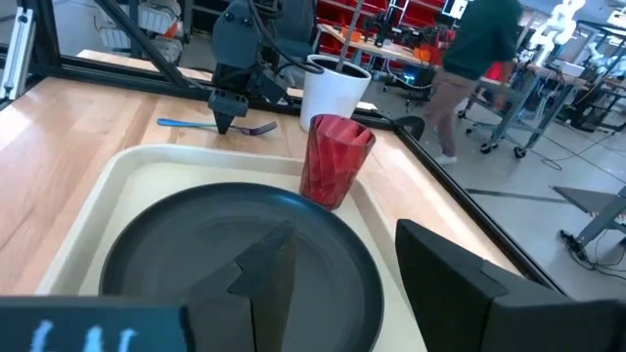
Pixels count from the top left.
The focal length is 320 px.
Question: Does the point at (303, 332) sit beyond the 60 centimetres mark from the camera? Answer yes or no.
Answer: No.

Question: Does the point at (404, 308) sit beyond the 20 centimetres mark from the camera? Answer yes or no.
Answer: Yes.

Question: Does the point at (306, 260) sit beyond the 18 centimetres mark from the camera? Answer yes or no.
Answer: Yes.

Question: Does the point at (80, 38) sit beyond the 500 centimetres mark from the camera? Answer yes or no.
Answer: No.

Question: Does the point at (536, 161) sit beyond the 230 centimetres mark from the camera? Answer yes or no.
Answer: Yes.

